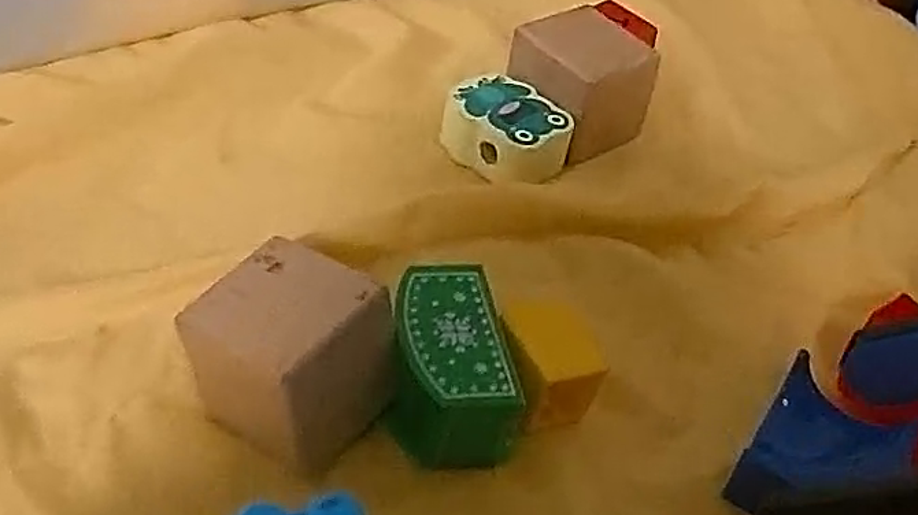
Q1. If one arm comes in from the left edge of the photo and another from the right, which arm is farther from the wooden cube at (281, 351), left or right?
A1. Right.

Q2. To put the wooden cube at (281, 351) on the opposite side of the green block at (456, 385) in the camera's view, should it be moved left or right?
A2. Right.

